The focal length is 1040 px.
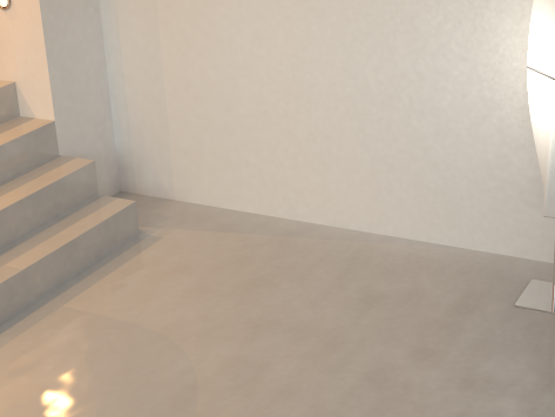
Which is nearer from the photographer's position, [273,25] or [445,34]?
[445,34]

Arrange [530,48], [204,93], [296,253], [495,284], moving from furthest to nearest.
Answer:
1. [204,93]
2. [296,253]
3. [495,284]
4. [530,48]

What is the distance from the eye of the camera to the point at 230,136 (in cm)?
571

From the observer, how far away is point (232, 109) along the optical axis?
18.5 feet

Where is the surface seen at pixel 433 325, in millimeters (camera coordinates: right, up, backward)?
(670, -505, -4565)

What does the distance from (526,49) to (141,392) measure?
90.0 inches

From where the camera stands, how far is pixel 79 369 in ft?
14.3

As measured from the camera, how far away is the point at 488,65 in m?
4.86

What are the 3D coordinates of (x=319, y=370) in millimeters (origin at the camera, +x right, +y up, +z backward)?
(169, -656, -4263)

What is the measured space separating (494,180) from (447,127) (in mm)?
336

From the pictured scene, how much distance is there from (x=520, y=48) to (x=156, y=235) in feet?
6.96

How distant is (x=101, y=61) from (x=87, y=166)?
723 mm

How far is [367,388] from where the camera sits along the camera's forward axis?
163 inches

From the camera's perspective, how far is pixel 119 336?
459 centimetres

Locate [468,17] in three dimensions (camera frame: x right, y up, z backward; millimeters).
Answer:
(875, 879, -4823)

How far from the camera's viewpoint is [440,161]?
5161mm

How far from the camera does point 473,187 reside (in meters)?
5.13

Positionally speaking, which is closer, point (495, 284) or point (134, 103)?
point (495, 284)

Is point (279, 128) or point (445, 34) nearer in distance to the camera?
point (445, 34)

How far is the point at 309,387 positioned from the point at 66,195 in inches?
75.4

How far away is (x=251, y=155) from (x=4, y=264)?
1.52m

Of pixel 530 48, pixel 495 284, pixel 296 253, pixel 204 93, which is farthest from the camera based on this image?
pixel 204 93

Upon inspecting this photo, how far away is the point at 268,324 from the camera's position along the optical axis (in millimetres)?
4631
